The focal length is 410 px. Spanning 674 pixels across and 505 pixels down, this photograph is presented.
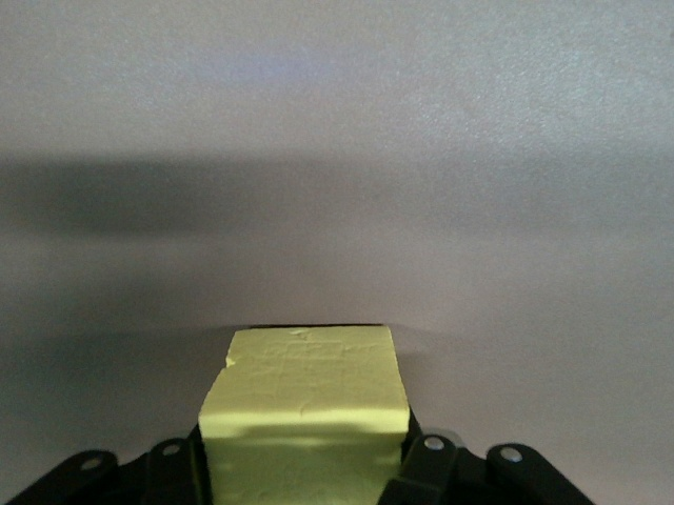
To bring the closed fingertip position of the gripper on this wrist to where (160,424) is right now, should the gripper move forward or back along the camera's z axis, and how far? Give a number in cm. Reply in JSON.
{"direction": "forward", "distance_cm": 2.0}

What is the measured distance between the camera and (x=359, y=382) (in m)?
0.128

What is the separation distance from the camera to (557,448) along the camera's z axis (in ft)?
0.607

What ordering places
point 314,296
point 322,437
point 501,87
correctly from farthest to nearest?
point 314,296
point 501,87
point 322,437

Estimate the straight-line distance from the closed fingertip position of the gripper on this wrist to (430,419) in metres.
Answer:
0.057

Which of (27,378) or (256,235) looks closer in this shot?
(256,235)

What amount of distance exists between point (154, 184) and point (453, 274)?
0.123 meters

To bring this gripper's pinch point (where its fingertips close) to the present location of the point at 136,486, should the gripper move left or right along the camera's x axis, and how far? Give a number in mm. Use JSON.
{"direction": "left", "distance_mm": 41}

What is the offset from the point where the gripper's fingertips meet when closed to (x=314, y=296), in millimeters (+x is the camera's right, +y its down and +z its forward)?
(1, -43, 3)

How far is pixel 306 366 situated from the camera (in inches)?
5.40

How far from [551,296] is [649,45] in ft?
0.312

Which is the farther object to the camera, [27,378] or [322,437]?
[27,378]

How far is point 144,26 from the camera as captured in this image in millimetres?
142

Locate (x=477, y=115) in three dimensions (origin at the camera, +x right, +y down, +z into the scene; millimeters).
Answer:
(50, -50, 147)

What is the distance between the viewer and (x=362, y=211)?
0.517 ft

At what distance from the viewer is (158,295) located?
0.549 feet

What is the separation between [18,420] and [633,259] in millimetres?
279

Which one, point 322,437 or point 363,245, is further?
point 363,245

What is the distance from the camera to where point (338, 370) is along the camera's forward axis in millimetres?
135

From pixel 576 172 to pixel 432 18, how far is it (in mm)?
77

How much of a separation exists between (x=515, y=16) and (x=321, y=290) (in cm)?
12.1

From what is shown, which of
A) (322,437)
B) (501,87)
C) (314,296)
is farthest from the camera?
(314,296)

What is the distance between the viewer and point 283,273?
6.45 inches

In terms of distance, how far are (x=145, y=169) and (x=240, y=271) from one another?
5.3 centimetres

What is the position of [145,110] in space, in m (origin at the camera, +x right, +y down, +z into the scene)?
(-0.072, -0.053, 0.150)

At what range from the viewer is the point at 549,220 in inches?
6.17

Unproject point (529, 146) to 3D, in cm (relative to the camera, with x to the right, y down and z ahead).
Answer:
(7.0, -4.0, 15.0)
